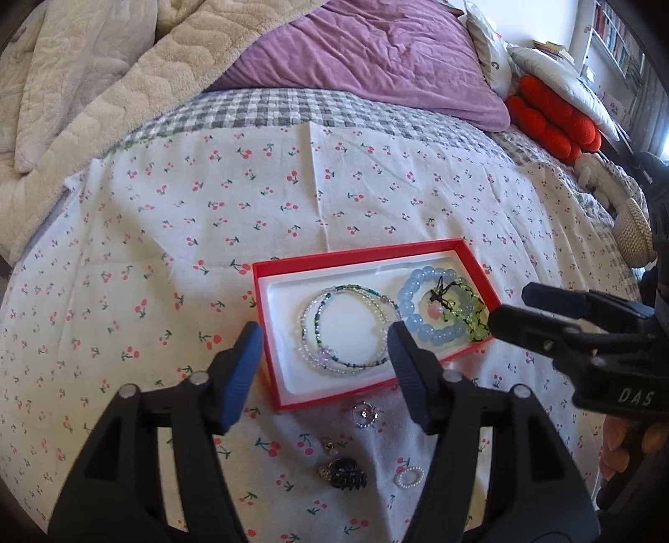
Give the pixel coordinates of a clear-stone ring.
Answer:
(366, 414)

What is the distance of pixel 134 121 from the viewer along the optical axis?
0.931 feet

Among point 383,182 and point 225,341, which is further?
point 383,182

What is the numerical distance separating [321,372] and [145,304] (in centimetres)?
15.8

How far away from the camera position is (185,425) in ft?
0.170

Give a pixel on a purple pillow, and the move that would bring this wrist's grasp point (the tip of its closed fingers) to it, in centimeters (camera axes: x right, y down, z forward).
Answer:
(376, 54), offset (11.7, -49.4, 28.9)

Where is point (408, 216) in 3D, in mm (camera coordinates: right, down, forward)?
(95, -52, 275)

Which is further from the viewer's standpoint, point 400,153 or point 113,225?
point 400,153

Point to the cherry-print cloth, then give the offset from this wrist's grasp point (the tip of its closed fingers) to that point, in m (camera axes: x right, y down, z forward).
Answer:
(167, 251), offset (-0.133, -0.045, 0.062)

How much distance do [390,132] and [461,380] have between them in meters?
0.366

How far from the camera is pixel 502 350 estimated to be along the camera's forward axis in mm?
197

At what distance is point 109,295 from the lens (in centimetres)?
17.8

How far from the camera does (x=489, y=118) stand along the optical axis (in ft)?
1.644

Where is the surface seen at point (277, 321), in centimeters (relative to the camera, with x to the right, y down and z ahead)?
(-2.9, 3.6, 15.8)

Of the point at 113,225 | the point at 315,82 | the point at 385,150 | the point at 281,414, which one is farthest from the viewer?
the point at 315,82

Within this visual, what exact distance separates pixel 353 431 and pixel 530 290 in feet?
0.536

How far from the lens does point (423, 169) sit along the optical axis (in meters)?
0.321

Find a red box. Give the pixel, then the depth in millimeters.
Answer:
(356,255), 181 millimeters

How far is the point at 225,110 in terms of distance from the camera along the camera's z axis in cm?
31.5

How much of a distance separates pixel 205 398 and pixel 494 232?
0.344 metres

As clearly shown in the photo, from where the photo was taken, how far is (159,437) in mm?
124

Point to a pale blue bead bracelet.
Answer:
(408, 301)

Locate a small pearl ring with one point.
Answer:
[409,477]
